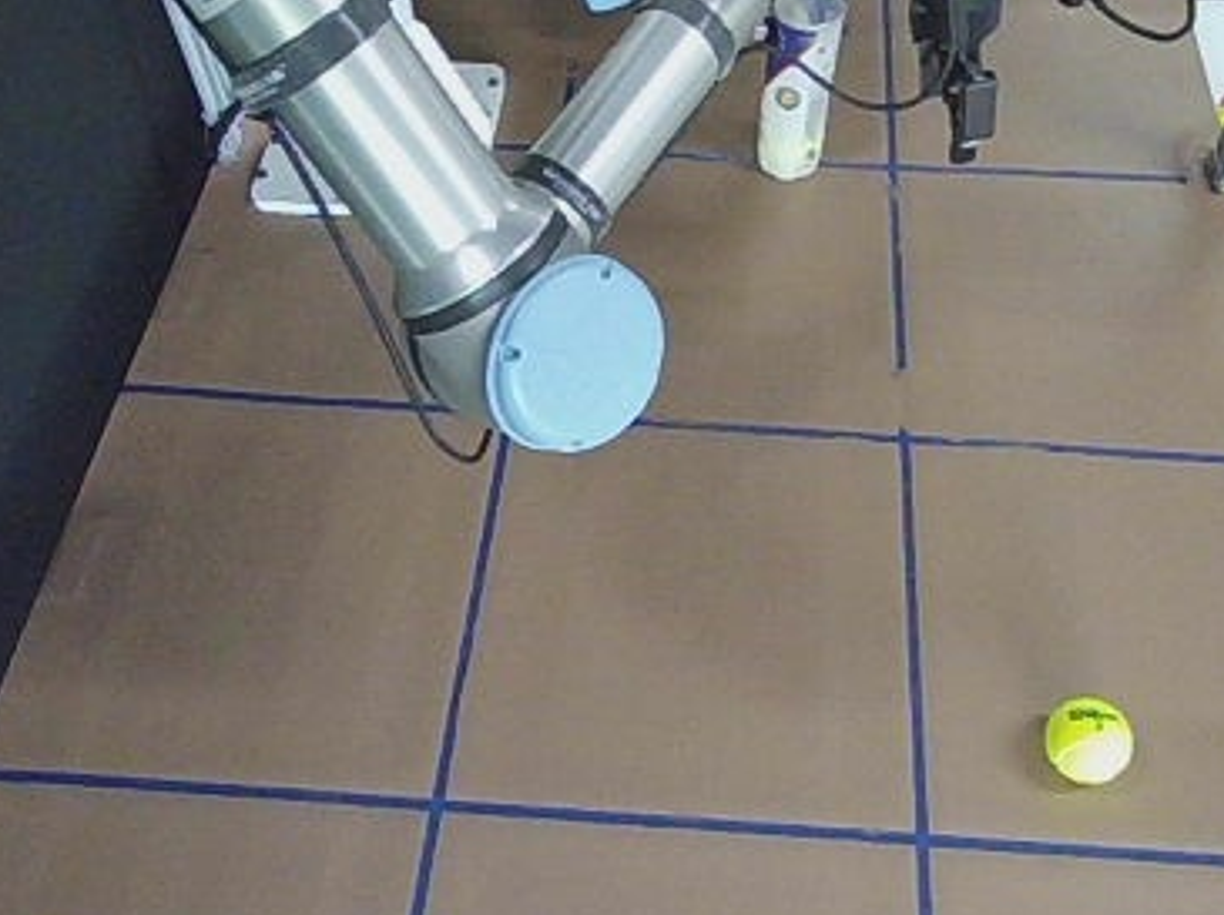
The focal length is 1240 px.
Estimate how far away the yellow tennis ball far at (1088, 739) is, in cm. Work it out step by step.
Edges: (1044, 739), (1131, 739)
Actual size ≈ 6.8 cm
Size in pixels = 1131 - 1044 = 87 px
Depth = focal length × actual size / size in pixels = 1240 × 6.8 / 87 = 96.9 cm
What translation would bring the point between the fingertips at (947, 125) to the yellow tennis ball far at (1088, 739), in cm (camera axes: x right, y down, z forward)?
8.9, 52.3, -10.9
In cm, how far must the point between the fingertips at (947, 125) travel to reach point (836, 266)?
28.6
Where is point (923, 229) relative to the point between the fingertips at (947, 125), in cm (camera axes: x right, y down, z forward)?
3.9, 3.8, 29.4
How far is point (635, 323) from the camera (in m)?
0.73
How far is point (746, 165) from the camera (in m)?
1.46
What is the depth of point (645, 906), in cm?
97.5
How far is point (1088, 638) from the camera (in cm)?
111.2
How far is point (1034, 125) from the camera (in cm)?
150.5
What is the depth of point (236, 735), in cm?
105.7
